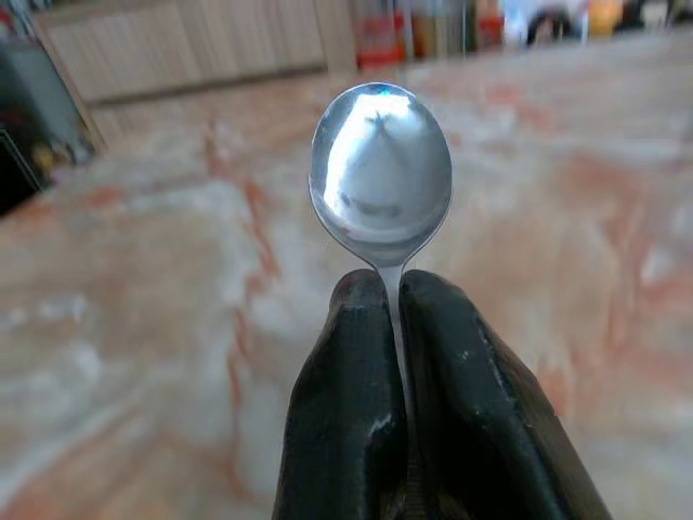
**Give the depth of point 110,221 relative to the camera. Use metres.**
0.368 metres

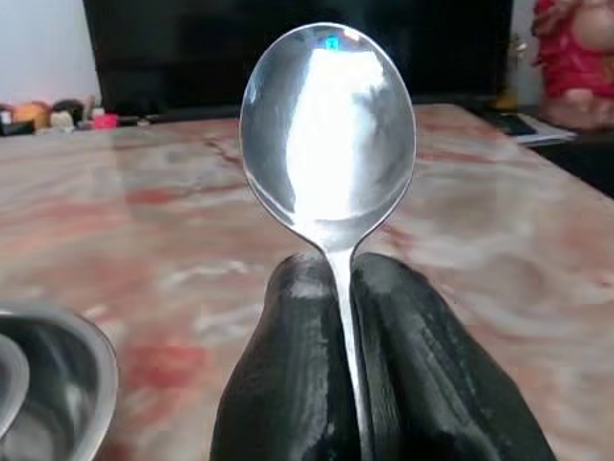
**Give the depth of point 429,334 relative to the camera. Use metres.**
0.070 metres

